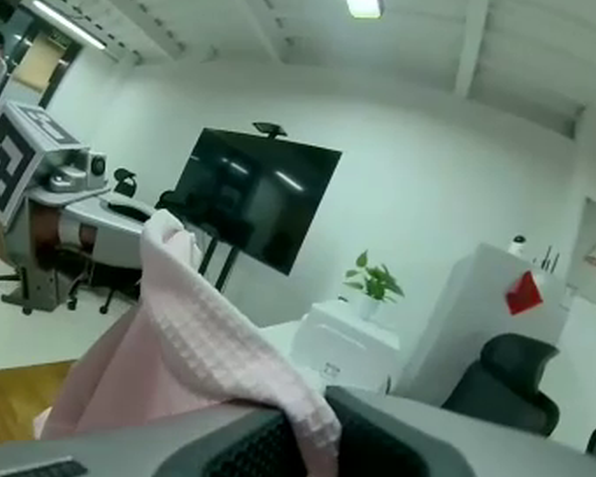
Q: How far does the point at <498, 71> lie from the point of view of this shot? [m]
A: 1.418
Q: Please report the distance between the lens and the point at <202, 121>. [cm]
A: 254.9
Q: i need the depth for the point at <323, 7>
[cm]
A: 165.2
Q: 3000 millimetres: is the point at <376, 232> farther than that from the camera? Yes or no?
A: No
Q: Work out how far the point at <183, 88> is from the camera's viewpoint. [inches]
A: 110.8
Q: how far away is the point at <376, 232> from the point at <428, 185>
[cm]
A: 48.5
